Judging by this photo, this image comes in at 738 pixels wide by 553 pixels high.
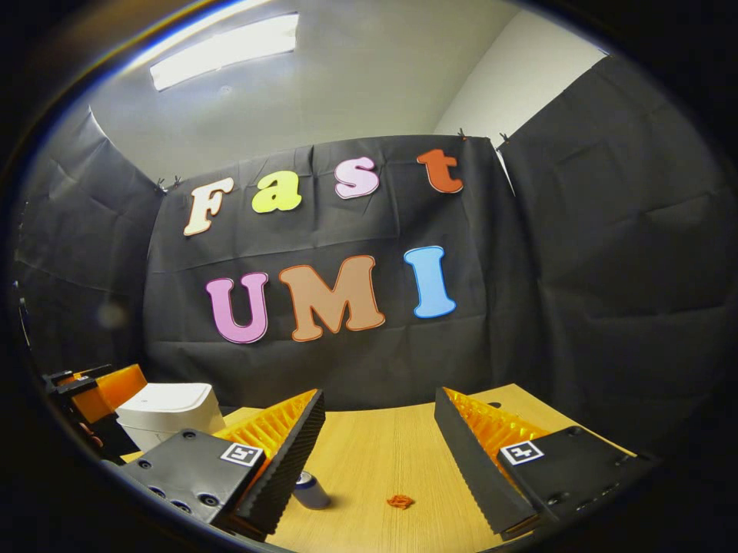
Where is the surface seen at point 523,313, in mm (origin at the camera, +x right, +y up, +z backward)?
(646, -160, -909)

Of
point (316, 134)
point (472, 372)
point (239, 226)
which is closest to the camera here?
point (472, 372)

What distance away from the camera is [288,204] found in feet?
3.385

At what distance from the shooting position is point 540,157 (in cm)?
81.2

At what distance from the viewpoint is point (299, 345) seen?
893 millimetres

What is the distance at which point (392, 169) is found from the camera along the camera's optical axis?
3.551 feet

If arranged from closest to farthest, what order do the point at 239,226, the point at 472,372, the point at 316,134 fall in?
the point at 472,372 → the point at 239,226 → the point at 316,134

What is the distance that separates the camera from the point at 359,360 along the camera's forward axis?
87.9 cm

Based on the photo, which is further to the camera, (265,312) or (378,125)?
(378,125)

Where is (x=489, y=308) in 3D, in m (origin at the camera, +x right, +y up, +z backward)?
(0.476, -0.133, -0.914)

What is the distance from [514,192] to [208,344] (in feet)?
5.273

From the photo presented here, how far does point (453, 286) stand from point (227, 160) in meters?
2.559

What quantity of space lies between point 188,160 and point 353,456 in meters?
2.910

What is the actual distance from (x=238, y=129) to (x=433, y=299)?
238.5 centimetres

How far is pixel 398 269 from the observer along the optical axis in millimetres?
963

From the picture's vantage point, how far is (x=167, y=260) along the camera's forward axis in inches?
34.86

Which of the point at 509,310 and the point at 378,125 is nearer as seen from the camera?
the point at 509,310

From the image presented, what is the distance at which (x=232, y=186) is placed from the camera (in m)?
1.046

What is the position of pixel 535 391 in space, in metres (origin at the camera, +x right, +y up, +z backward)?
(0.741, -0.552, -0.826)

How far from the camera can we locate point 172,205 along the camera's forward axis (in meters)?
0.964

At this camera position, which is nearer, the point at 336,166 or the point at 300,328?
the point at 300,328

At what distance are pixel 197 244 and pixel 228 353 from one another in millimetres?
573

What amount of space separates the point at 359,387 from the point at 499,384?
569 mm
